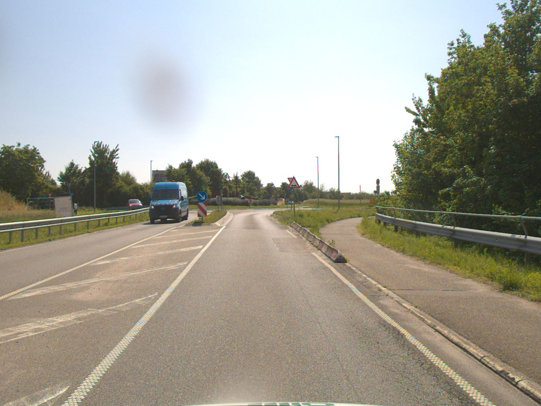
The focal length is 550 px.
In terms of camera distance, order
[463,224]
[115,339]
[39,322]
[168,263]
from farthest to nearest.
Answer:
[463,224] > [168,263] > [39,322] > [115,339]

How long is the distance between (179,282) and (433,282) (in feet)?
15.4

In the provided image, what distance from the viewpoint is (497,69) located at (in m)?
15.3

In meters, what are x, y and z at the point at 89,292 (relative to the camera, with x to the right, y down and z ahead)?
(-2.94, 1.37, 8.79)

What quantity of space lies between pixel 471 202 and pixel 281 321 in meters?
12.1

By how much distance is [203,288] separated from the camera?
9.35 m

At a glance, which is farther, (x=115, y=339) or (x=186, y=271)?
(x=186, y=271)

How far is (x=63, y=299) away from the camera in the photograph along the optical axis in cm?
812

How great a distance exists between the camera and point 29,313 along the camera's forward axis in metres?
7.18

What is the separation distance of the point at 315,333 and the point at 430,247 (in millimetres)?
8876

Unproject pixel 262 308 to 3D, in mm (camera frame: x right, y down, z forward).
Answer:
(-118, 1419, 7715)

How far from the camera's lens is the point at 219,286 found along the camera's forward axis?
9508 millimetres

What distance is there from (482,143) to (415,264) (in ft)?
22.6

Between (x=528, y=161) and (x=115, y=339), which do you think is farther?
(x=528, y=161)

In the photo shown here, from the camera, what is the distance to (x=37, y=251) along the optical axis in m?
16.5

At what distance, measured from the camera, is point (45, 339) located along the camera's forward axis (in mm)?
5956

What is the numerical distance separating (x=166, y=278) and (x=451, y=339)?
580 cm

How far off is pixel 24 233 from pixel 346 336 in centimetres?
1969

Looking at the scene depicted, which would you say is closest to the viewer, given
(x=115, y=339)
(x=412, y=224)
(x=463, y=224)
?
(x=115, y=339)

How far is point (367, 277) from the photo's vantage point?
10688mm

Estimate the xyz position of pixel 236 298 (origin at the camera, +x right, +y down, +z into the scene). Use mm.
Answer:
(-529, 1405, 8423)

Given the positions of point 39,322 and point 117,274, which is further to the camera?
point 117,274

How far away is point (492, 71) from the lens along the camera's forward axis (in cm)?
1535
